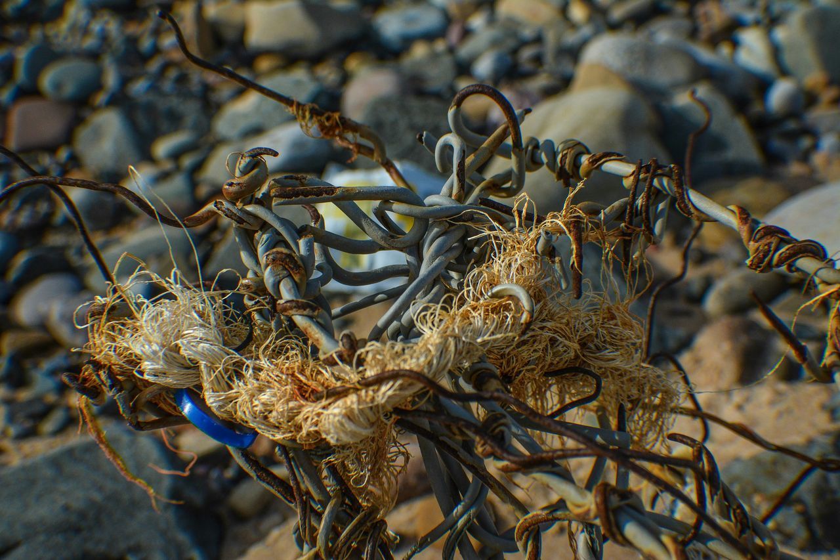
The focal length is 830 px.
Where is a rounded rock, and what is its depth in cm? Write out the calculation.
Location: (69, 80)
Edge pixels: (38, 83), (101, 75)
Size in pixels = √((101 − 38)² + (83 − 75)²) = 64 px
Physical size ≈ 7.9 cm
Depth = focal length × physical size / size in pixels = 830 × 7.9 / 64 = 102.5 cm
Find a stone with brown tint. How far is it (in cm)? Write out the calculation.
Location: (38, 123)
Edge pixels: (6, 131), (75, 115)
Size in pixels = √((75 − 6)² + (131 − 115)²) = 71 px
Physical size ≈ 8.5 cm
Depth = focal length × physical size / size in pixels = 830 × 8.5 / 71 = 99.4 cm
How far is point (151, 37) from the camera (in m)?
1.161
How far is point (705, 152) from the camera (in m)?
0.865
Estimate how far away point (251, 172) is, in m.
0.342
